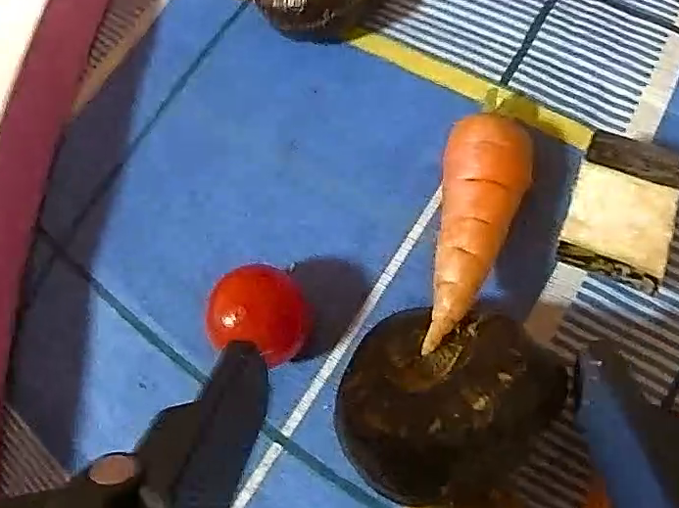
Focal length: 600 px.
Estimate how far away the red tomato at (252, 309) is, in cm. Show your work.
Actual size ≈ 2.5 cm
Endpoints: (210, 294), (309, 330)
Size in the image = √((309 - 210)² + (330 - 294)²) = 105 px
Distance = focal length × actual size / size in the image = 600 × 2.5 / 105 = 14.3 cm
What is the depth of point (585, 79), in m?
0.167
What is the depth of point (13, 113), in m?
0.158
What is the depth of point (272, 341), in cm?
13.4
